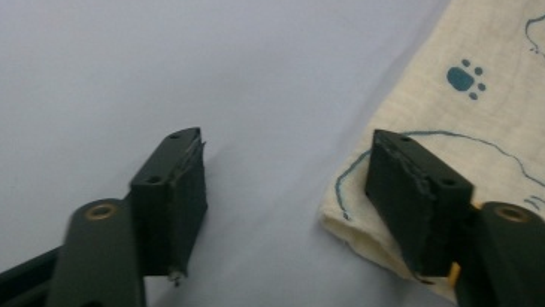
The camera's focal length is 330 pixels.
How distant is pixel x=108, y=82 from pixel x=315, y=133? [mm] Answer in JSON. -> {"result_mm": 84}
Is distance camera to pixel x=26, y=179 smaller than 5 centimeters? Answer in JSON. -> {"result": false}
